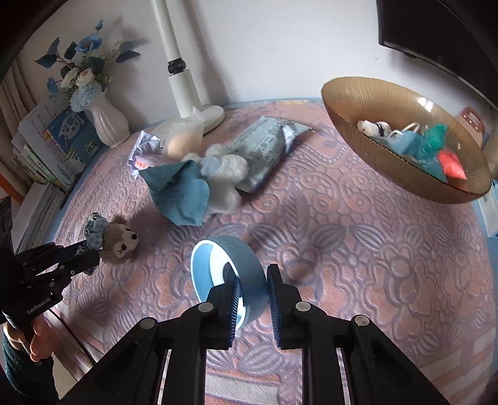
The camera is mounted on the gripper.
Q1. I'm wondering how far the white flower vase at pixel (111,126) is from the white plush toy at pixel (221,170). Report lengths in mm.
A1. Estimated: 427mm.

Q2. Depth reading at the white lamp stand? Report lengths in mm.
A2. I'd say 301mm.

